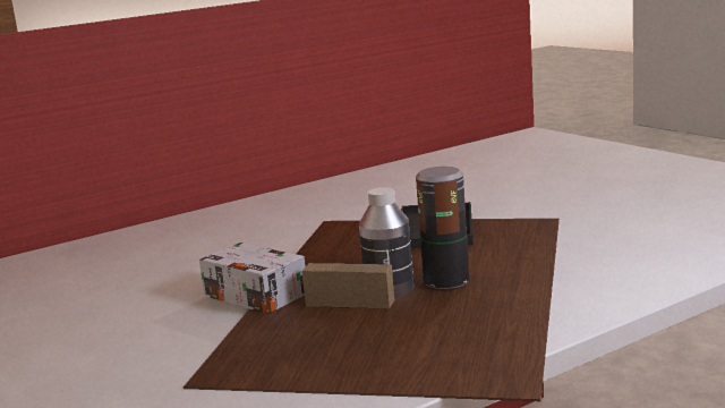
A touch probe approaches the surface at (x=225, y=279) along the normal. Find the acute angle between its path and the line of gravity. 90 degrees
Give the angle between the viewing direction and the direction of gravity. 73 degrees
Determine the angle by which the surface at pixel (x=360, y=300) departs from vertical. 0 degrees
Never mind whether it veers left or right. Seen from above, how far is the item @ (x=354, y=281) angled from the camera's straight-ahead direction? 72 degrees
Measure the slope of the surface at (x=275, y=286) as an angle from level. 90 degrees
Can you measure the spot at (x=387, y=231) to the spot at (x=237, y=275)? 0.179 metres
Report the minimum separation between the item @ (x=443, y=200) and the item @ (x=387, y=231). 0.012 metres
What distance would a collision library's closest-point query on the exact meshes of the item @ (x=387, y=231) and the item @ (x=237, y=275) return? 0.066 metres
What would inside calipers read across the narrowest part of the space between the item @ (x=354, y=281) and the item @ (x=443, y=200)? 0.047 metres
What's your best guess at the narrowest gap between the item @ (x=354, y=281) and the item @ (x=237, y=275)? 0.014 metres
